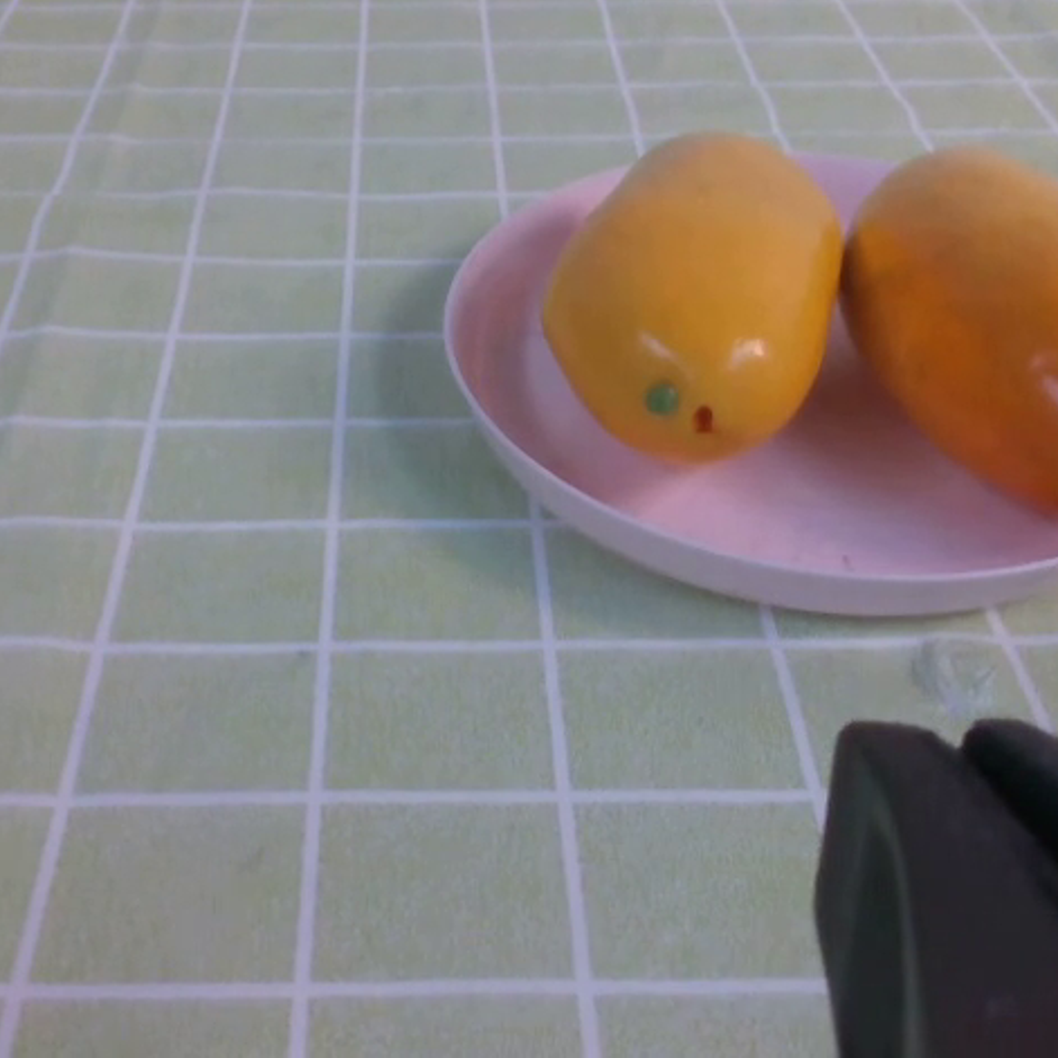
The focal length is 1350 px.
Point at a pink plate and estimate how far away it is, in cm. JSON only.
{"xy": [843, 517], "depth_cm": 32.0}
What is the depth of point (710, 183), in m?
0.32
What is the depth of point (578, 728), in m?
0.28
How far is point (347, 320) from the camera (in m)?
0.39
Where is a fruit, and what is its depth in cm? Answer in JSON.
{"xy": [688, 304], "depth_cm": 29.0}
